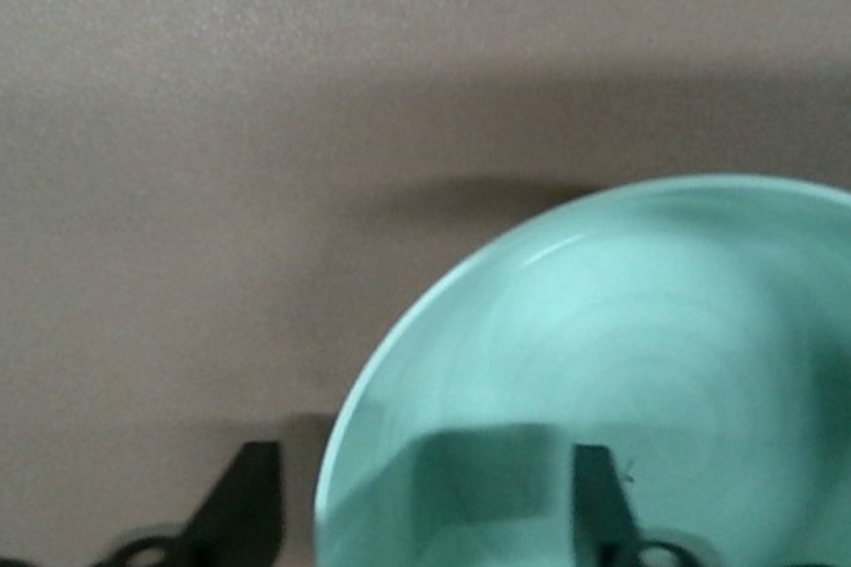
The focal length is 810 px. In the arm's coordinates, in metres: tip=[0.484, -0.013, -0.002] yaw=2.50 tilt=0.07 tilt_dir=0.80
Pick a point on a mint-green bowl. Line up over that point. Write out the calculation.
Mint-green bowl: at (814, 388)
Spot straight below the gripper: (424, 514)
Gap right in the picture: about 0.081 m
Gap up in the picture: about 0.024 m
Picture right, in the arm's axes = (cos(yaw), sin(yaw)) = (cos(2.50), sin(2.50)) = (-0.801, 0.598)
Picture up, in the arm's axes = (-sin(yaw), cos(yaw)) = (-0.598, -0.801)
Move = gap right * picture right + gap up * picture up = 0.081 * (-0.801, 0.598) + 0.024 * (-0.598, -0.801) = (-0.079, 0.029) m
Target = tip + move = (0.484, -0.013) + (-0.079, 0.029) = (0.405, 0.016) m
Distance to move = sqrt((-0.079)^2 + 0.029^2) = 0.084 m
Lined up to begin with (within 0.02 m)? 0.084 >= 0.02, so no
